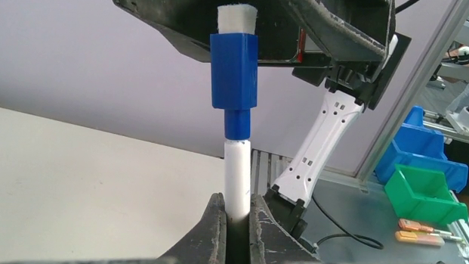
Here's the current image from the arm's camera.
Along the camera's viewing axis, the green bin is seventy-seven centimetres out.
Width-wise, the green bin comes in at seventeen centimetres.
